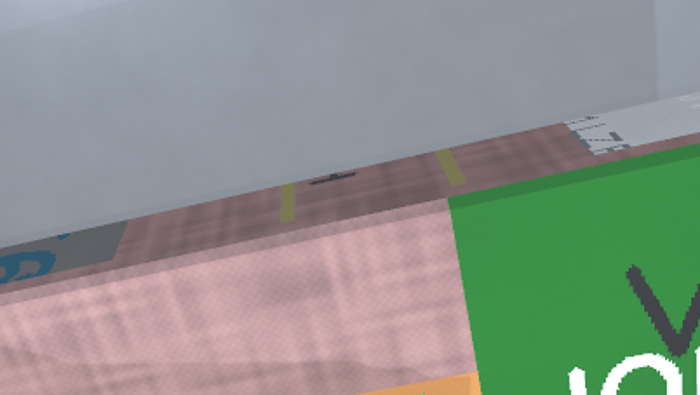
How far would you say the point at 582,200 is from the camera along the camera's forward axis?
0.554ft

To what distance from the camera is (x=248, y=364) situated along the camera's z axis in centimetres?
18.0

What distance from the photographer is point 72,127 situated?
0.867 metres

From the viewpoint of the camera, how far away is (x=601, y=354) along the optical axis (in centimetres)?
18.6

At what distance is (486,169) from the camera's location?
0.177 meters

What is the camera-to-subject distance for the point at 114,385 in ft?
0.590

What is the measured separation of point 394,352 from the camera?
0.596 ft
